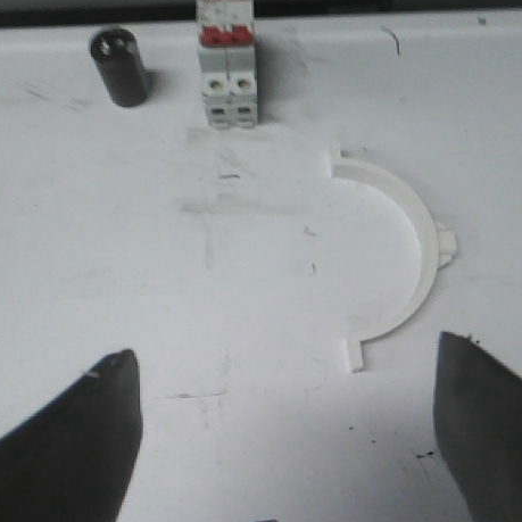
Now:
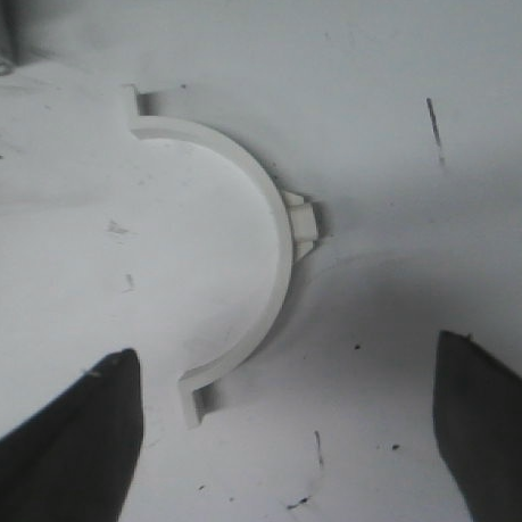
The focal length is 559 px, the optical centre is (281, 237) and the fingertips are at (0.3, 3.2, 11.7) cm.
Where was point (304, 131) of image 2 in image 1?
[448, 186]
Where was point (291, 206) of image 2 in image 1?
[440, 230]
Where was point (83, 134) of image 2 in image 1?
[295, 169]
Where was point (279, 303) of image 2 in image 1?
[422, 297]
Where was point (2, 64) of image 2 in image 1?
[252, 120]
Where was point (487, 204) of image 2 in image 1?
out of view
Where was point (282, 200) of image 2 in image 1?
[432, 224]
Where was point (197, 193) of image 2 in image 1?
[367, 217]
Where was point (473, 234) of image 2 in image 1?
out of view
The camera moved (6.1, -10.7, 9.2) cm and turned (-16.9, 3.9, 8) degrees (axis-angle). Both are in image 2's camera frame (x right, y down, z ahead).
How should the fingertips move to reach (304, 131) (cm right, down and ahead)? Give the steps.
Match in image 1: (448, 186)
Lens distortion: small
Without the rotation = (448, 186) rotated by (16.9, -3.9, -8) degrees = (398, -9)
Parallax in y = -9 - 131 = -140 px
Pixels from centre = -9 - 237 = -246 px
Depth = (focal length · move down - pixels from centre · move ahead) / parallax = (559 · (-10.7) - (-246) · 9.2) / (-140) = (-5981.3 - (-2263.2)) / (-140) = -3718.1 / (-140) = 26.6 cm
Right of the camera = (x - centre x) · depth / focal length = (304 - 281) · 26.6 / 559 = 1.1 cm
Down from the camera = (y - centre y) · depth / focal length = (131 - 237) · 26.6 / 559 = -5.0 cm
From the fingertips = (right, down, depth) - fingertips = (1.1, -5.0, 26.6) - (0.3, 3.2, 11.7) = (0.8, -8.2, 14.9) cm
Between the fingers? no
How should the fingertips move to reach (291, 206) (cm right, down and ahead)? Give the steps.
Match in image 1: (440, 230)
Lens distortion: small
Without the rotation = (440, 230) rotated by (16.9, -3.9, -8) degrees = (392, 41)
Parallax in y = 41 - 206 = -165 px
Pixels from centre = 41 - 237 = -196 px
Depth = (focal length · move down - pixels from centre · move ahead) / parallax = (559 · (-10.7) - (-196) · 9.2) / (-165) = (-5981.3 - (-1803.2)) / (-165) = -4178.1 / (-165) = 25.3 cm
Right of the camera = (x - centre x) · depth / focal length = (291 - 281) · 25.3 / 559 = 0.5 cm
Down from the camera = (y - centre y) · depth / focal length = (206 - 237) · 25.3 / 559 = -1.4 cm
From the fingertips = (right, down, depth) - fingertips = (0.5, -1.4, 25.3) - (0.3, 3.2, 11.7) = (0.2, -4.6, 13.6) cm
Between the fingers? no
